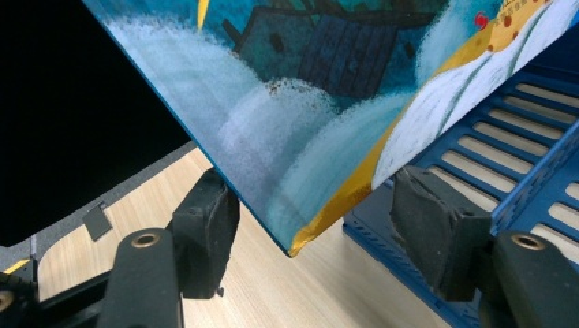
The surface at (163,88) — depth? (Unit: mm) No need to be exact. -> 74mm.
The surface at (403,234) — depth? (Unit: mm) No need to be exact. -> 91mm.
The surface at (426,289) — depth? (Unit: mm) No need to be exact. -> 193mm.
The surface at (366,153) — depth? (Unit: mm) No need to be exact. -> 91mm.
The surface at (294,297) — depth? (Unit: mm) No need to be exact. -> 217mm.
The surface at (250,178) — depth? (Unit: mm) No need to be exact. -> 81mm.
